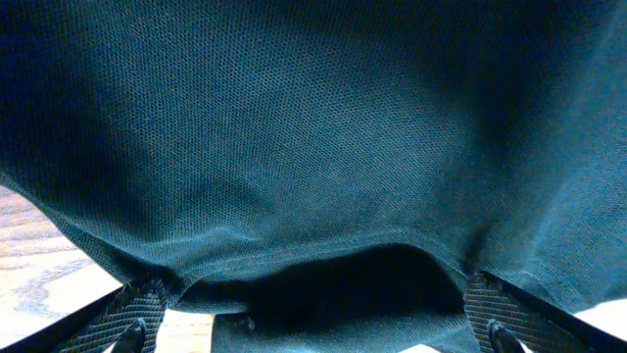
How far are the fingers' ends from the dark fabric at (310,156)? I estimate 4.0 cm.
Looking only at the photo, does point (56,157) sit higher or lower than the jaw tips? In the photo, point (56,157) appears higher than the jaw tips.
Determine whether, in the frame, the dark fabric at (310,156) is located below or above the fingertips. In the frame, the dark fabric at (310,156) is above the fingertips.
